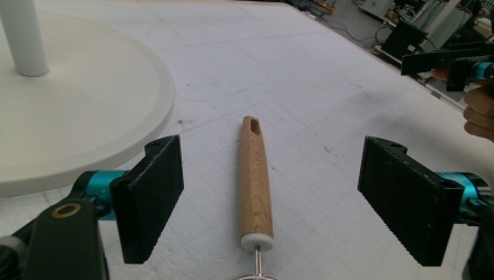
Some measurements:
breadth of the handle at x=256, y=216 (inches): 0.8
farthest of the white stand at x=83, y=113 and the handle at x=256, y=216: white stand
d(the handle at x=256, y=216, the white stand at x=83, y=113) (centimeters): 14.1
